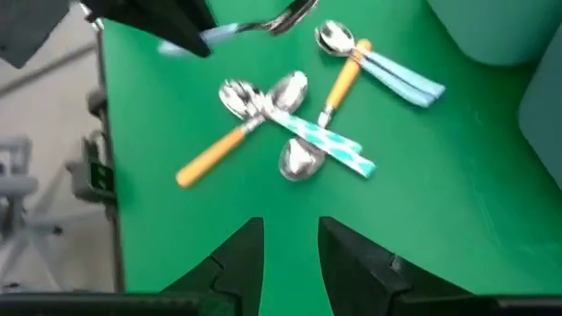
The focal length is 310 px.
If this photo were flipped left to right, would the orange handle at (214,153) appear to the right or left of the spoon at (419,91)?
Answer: Right.
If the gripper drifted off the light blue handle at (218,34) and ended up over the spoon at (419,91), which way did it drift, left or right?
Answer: Right.
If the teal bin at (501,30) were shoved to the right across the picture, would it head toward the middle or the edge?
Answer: The edge.
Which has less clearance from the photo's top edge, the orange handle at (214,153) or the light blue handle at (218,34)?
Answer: The light blue handle.
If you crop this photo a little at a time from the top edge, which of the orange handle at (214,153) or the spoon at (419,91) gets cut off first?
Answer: The spoon.
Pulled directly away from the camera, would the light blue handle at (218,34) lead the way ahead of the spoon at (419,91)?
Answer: No.
